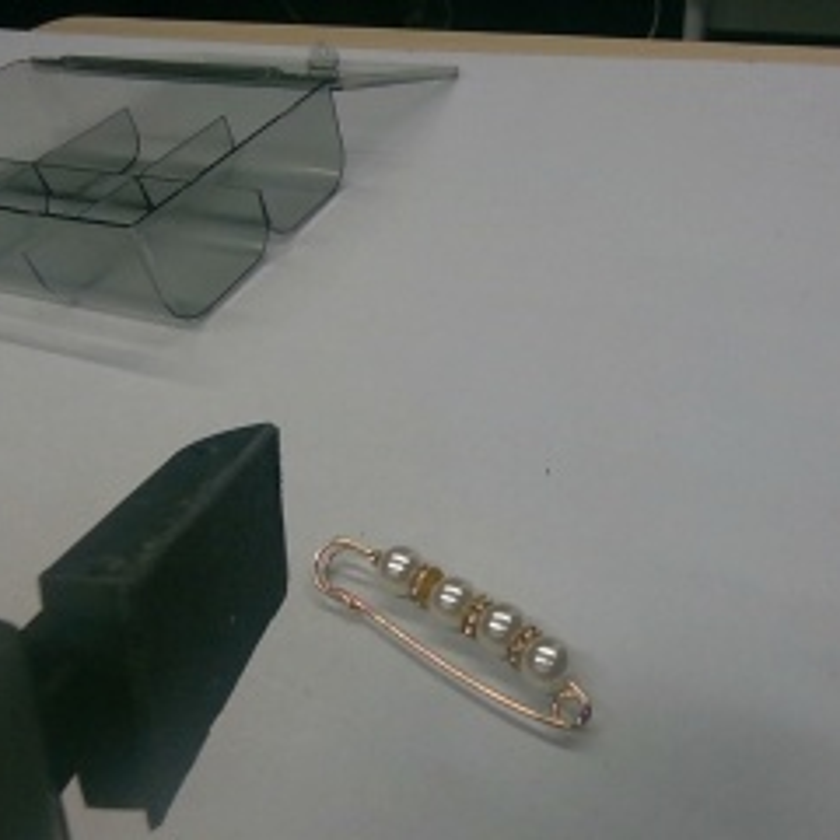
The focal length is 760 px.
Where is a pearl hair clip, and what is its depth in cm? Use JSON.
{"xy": [488, 621], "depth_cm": 16.8}
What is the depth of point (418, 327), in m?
0.260
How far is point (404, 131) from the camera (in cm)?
37.7
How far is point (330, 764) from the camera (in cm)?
15.5
